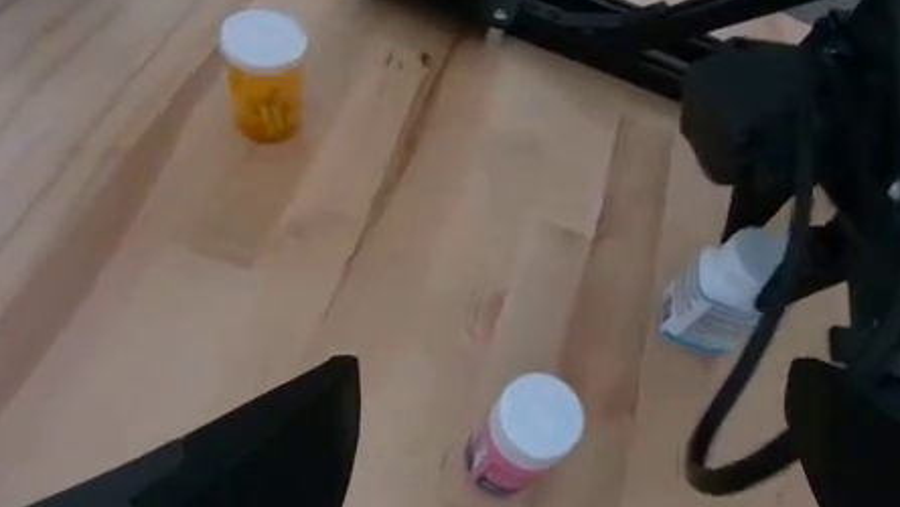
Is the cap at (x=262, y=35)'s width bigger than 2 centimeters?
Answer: yes
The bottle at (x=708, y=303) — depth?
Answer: 37.2 centimeters
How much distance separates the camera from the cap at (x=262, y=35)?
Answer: 36.0 centimeters
